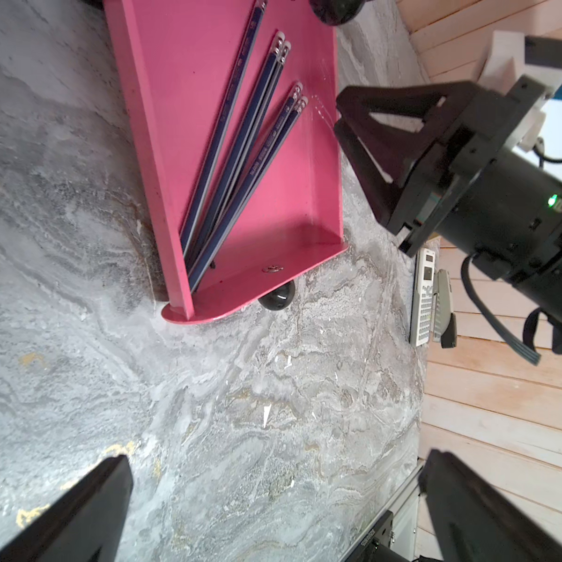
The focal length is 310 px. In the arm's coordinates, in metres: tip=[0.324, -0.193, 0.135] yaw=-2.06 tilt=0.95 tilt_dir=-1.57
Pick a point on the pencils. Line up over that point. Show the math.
Pencils: pixel (235, 158)
Spot straight below the gripper: (105, 375)
Offset right in the picture: about 0.080 m
Offset up in the picture: about 0.122 m
Picture right, in the arm's axes = (cos(yaw), sin(yaw)) = (cos(-2.06), sin(-2.06)) = (-0.470, -0.883)
Picture up, in the arm's axes = (-sin(yaw), cos(yaw)) = (0.883, -0.470)
Move = offset right * picture right + offset up * picture up = 0.080 * (-0.470, -0.883) + 0.122 * (0.883, -0.470) = (0.070, -0.128) m
New position = tip + move = (0.324, -0.193) + (0.070, -0.128) = (0.394, -0.321) m
Length of the move = sqrt(0.070^2 + (-0.128)^2) = 0.146 m
Lined up before moving (within 0.02 m)? 0.146 >= 0.02, so no
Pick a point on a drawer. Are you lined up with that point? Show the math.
Drawer: pixel (303, 195)
Spot straight below the gripper: (105, 375)
Offset right in the picture: about 0.160 m
Offset up in the picture: about 0.110 m
Picture right, in the arm's axes = (cos(yaw), sin(yaw)) = (cos(-2.06), sin(-2.06)) = (-0.470, -0.883)
Picture up, in the arm's axes = (-sin(yaw), cos(yaw)) = (0.883, -0.470)
Move = offset right * picture right + offset up * picture up = 0.160 * (-0.470, -0.883) + 0.110 * (0.883, -0.470) = (0.022, -0.193) m
New position = tip + move = (0.324, -0.193) + (0.022, -0.193) = (0.346, -0.386) m
Length of the move = sqrt(0.022^2 + (-0.193)^2) = 0.194 m
Lined up (within 0.02 m)? 0.194 >= 0.02, so no
